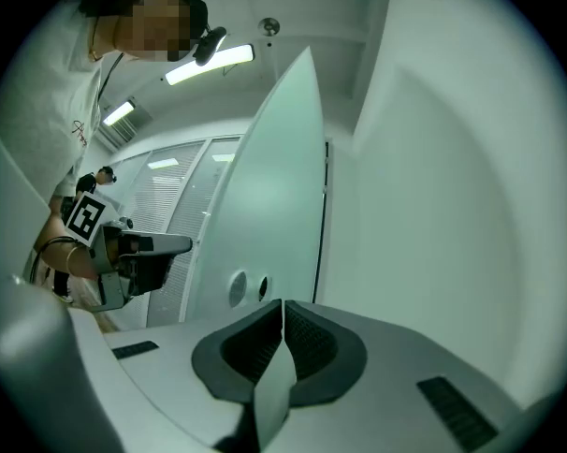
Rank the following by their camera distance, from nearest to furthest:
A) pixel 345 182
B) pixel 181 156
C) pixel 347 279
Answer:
1. pixel 347 279
2. pixel 345 182
3. pixel 181 156

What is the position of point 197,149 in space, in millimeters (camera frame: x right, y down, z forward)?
(-1008, -917, 1397)

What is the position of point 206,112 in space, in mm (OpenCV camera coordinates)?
(-1222, -1820, 1723)

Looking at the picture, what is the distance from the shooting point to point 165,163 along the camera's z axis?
4.562ft

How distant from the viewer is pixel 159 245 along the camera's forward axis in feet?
0.582

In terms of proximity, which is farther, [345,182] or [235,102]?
[235,102]

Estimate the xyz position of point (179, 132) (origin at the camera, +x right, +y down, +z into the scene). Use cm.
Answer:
(-157.0, -143.0, 160.8)

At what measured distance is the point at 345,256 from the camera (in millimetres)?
866

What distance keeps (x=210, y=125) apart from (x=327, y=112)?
1.548 meters

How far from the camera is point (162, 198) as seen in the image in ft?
3.865

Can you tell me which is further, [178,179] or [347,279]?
[178,179]

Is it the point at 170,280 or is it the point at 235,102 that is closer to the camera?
the point at 170,280

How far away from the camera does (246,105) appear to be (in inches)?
65.43

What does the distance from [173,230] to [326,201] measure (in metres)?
1.285

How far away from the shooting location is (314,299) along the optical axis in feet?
2.599

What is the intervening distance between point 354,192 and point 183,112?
10.377ft

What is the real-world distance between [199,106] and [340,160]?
2681 millimetres

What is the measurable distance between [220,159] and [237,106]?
47.04 inches

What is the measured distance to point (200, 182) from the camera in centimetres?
119.5

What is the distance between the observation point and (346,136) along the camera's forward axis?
127.2cm

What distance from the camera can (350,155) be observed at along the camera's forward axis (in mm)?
1167

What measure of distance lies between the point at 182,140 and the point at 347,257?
2324 mm

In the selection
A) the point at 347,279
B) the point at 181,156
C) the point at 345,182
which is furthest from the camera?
the point at 181,156
